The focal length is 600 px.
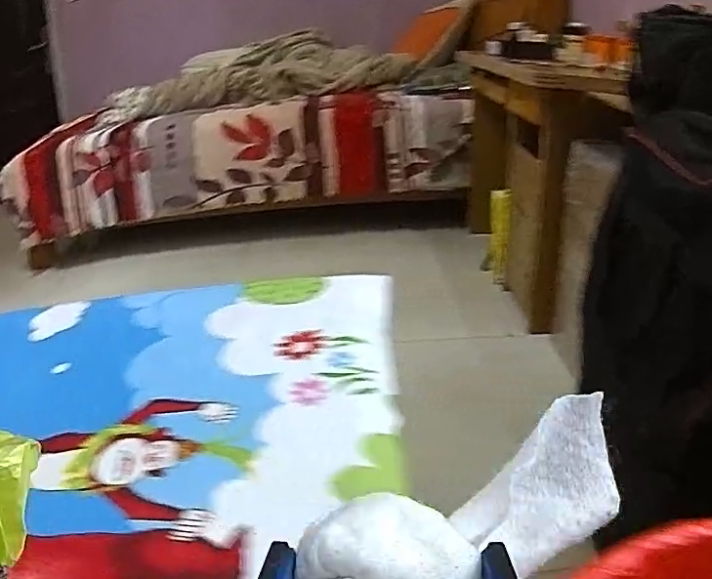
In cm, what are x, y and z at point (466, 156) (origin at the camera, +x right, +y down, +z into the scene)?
(40.9, -51.5, 223.6)

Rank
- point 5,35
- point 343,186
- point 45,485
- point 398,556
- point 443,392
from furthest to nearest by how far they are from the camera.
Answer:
point 5,35
point 343,186
point 443,392
point 45,485
point 398,556

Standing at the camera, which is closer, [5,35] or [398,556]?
[398,556]

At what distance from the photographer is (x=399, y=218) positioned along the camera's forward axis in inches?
98.85

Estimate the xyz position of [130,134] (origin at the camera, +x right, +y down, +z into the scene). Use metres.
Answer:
(-0.861, -0.629, 2.171)

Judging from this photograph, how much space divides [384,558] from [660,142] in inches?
30.44

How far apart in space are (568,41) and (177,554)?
78.23 inches

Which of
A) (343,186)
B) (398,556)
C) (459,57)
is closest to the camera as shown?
(398,556)

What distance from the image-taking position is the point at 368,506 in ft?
0.389

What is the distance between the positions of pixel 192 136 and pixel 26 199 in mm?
752

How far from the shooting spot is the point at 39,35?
11.095 feet

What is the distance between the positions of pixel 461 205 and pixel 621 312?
6.073 feet

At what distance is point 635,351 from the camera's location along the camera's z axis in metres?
0.775

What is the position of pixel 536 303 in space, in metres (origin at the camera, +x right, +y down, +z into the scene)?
(0.487, 0.027, 1.586)

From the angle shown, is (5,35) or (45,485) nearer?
(45,485)

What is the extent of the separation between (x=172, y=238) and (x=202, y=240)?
0.166m

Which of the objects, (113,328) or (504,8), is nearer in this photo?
(113,328)

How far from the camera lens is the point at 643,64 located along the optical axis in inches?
35.81

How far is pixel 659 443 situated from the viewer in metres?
0.695

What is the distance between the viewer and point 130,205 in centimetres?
225.3

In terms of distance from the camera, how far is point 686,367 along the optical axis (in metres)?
0.660

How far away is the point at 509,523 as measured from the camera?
0.400 feet

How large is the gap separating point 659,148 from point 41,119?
156.84 inches
